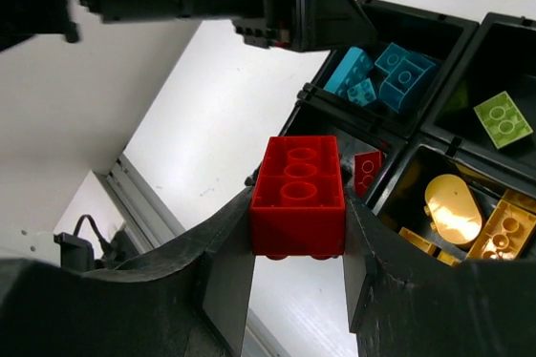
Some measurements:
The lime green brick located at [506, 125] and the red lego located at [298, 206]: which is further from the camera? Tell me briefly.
the lime green brick
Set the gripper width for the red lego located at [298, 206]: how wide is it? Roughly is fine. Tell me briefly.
Close to 3 centimetres.
